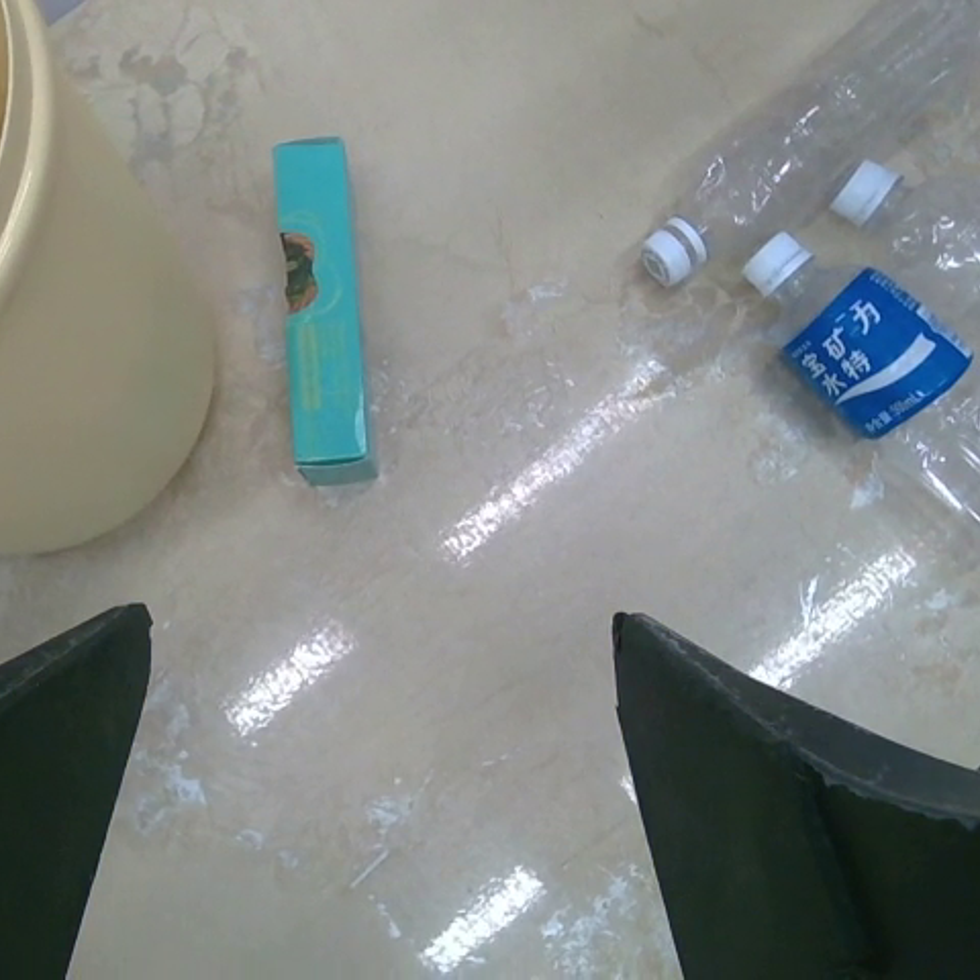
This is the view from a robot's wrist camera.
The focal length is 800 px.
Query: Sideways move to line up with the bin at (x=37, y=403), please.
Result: 5.1 in to the left.
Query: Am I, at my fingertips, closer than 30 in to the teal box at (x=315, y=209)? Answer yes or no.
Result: Yes.
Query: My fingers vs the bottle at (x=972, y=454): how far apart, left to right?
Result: 12.3 in to the right.
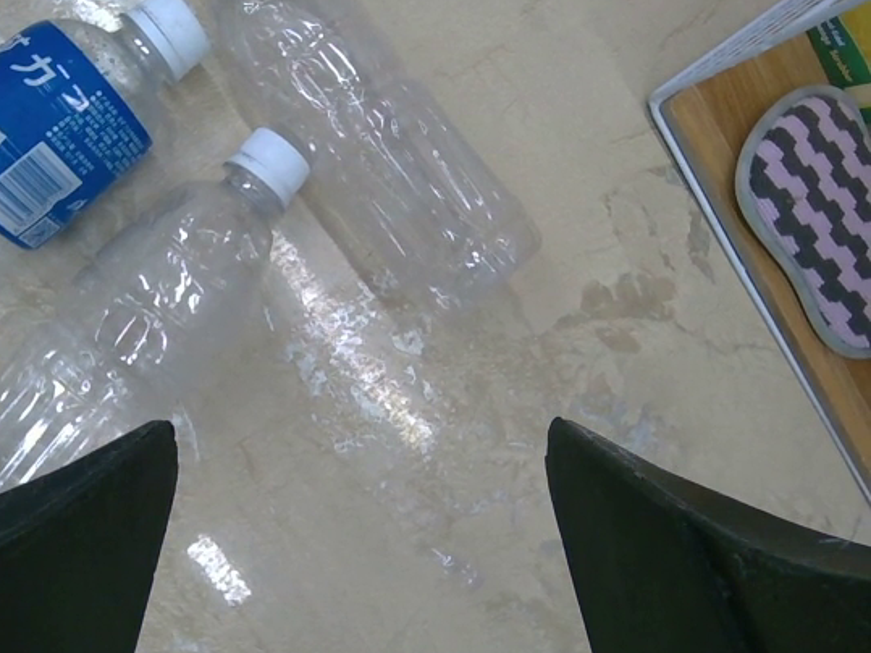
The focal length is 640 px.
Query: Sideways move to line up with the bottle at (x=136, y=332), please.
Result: 3.5 in to the left.
